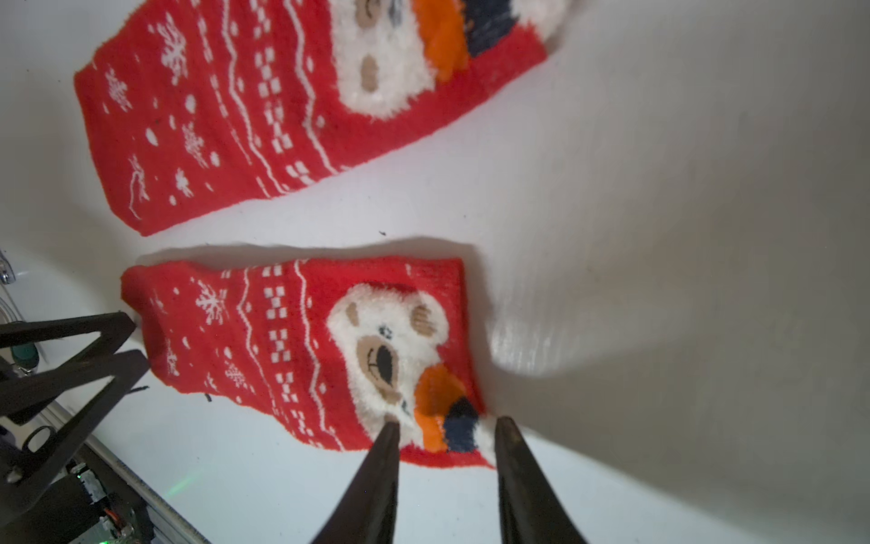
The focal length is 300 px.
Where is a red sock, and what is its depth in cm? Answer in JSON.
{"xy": [333, 344], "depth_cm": 11.7}
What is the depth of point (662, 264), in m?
0.073
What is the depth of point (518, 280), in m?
0.089
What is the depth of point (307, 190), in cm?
11.1
